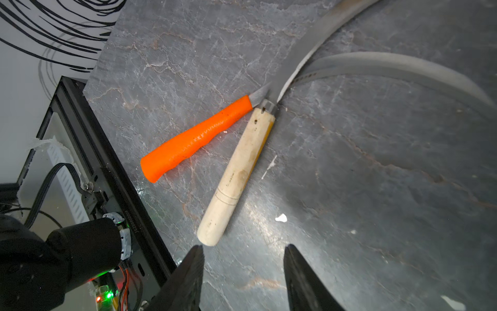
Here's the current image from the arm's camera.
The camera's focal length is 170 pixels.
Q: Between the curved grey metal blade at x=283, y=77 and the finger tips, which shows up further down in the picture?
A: the finger tips
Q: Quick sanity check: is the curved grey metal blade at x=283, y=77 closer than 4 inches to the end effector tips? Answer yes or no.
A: no
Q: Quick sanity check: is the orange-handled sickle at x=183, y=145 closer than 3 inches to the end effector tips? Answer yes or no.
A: no
